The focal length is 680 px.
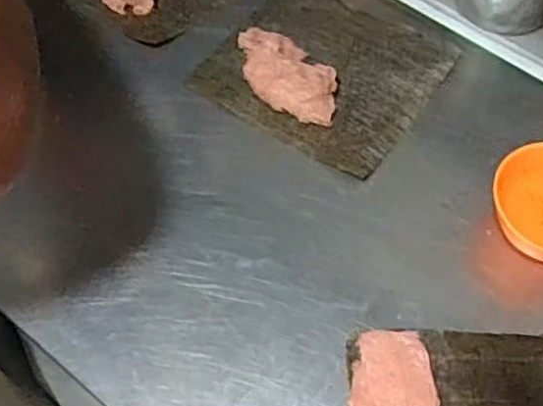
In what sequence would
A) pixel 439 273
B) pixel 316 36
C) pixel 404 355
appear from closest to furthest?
pixel 404 355, pixel 439 273, pixel 316 36

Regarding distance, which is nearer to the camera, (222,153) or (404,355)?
(404,355)

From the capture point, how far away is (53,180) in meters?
0.61

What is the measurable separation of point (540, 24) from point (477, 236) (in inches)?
10.87

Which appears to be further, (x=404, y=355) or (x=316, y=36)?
(x=316, y=36)

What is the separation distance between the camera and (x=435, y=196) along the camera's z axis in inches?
22.75

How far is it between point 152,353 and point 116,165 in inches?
7.51

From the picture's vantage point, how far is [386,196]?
0.58 metres

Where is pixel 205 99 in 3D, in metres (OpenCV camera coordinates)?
(-0.060, -0.094, 0.633)

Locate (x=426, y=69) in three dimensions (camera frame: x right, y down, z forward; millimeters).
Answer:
(150, -130, 659)

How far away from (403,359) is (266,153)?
0.723ft

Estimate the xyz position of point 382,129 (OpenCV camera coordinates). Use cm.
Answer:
(10.1, -6.6, 61.7)

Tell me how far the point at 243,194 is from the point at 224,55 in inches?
6.26

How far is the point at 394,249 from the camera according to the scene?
0.55m

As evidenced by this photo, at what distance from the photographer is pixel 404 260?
1.797 feet

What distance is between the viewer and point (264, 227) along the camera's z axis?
0.57 meters

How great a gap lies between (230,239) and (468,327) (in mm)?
202

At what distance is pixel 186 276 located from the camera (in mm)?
542

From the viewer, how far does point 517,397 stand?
18.99 inches

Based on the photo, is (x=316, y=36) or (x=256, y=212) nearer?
(x=256, y=212)

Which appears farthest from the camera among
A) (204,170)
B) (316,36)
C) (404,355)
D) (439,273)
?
(316,36)

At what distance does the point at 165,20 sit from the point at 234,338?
345 millimetres

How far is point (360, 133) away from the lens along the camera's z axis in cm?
61.4
